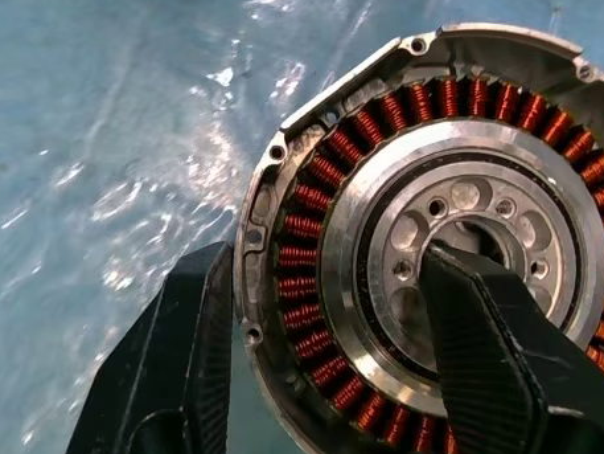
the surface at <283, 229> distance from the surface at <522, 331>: 5.0 centimeters.
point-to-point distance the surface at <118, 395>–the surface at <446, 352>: 5.6 centimeters.
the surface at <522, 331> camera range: 7.1 centimeters.
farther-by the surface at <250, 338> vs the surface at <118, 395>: 4.1 centimeters.
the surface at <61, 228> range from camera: 12.0 centimeters.
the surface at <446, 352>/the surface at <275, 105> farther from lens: The surface at <275, 105>.
